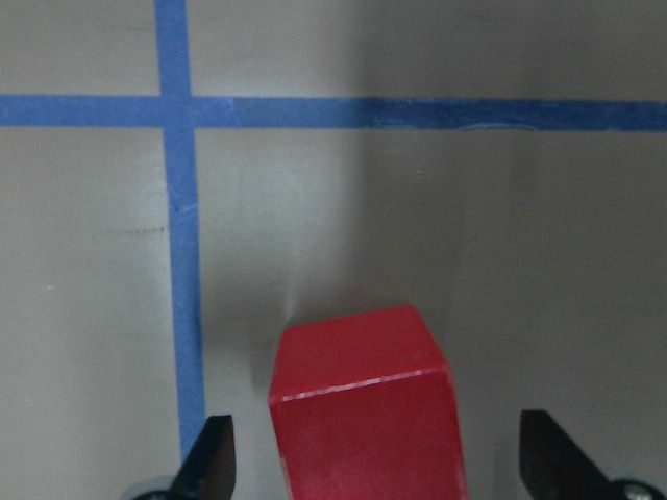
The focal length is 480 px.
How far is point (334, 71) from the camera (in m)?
0.16
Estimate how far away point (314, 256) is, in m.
0.17
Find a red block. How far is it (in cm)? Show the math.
Position in the image: (365, 417)
Opposite edges: (273, 424), (454, 400)
Size in pixels = √((454 − 273)² + (424 − 400)²) = 183 px
Physical size ≈ 4.9 cm
Distance = focal length × physical size ÷ size in pixels = 480 × 4.9 ÷ 183 = 12.9 cm
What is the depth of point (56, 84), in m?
0.15
